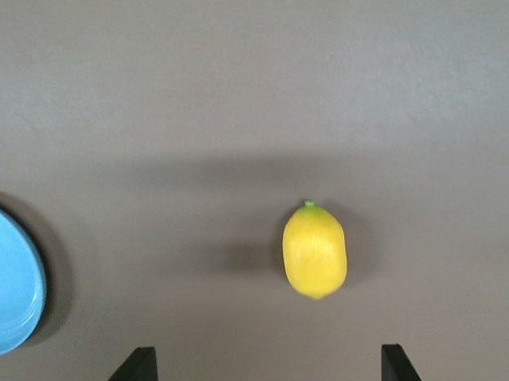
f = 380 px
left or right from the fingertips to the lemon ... Right.
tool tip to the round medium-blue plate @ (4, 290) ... 42.7 cm.
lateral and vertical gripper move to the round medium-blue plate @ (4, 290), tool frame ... Left by 32.4 cm and down by 6.4 cm.
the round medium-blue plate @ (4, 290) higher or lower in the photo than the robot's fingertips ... Higher.
